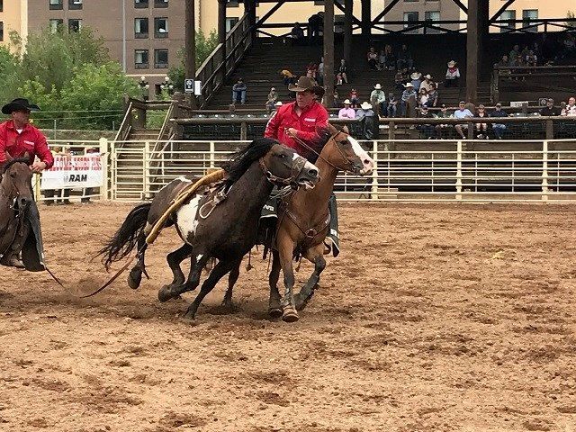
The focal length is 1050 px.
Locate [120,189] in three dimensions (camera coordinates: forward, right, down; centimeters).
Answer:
(2433, -389, -62)

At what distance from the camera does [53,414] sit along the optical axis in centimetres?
547

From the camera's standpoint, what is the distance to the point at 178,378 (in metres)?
6.32

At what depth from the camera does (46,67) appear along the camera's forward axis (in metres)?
57.2

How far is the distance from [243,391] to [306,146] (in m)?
3.32

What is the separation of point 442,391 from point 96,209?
15726mm

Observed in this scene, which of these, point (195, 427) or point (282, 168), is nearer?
point (195, 427)

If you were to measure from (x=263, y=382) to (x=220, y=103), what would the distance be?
82.3 feet

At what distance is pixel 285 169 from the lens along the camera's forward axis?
26.8 feet

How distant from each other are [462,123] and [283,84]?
30.8 ft

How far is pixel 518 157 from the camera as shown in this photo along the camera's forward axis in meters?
22.4

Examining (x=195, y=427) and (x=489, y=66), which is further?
(x=489, y=66)

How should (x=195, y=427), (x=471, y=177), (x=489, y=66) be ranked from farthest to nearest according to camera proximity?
(x=489, y=66)
(x=471, y=177)
(x=195, y=427)

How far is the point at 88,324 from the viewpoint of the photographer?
818cm

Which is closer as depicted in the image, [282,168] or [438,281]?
[282,168]

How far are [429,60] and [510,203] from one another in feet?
40.7

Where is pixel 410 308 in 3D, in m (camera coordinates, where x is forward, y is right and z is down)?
(9.18, 1.07, 0.81)

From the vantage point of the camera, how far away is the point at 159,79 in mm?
70625

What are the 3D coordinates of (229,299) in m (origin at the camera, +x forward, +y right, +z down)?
(9.06, -0.51, 0.72)

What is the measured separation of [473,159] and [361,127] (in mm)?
2625

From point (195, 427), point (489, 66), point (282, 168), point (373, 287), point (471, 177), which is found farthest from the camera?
point (489, 66)

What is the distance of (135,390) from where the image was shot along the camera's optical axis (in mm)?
5992

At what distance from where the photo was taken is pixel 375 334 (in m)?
7.91
